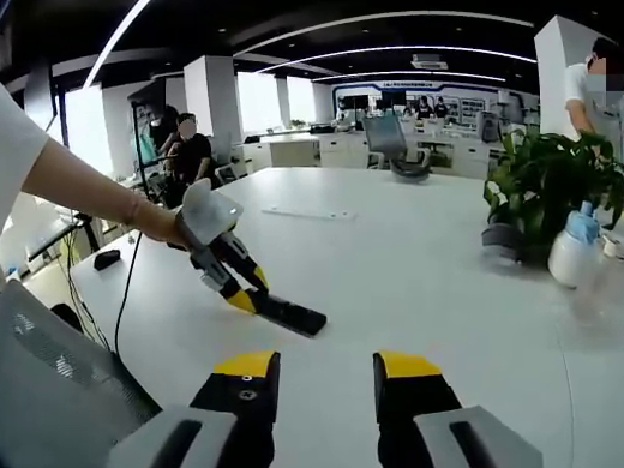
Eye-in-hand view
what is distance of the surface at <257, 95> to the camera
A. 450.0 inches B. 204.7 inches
B
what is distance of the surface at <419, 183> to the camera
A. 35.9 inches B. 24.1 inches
A
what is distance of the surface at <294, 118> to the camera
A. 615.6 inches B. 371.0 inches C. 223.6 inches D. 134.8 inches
C
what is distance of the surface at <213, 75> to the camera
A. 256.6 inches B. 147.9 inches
B
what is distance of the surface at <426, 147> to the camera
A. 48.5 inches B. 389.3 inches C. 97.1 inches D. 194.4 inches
C
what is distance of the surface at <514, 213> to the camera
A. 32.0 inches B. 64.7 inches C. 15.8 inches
C
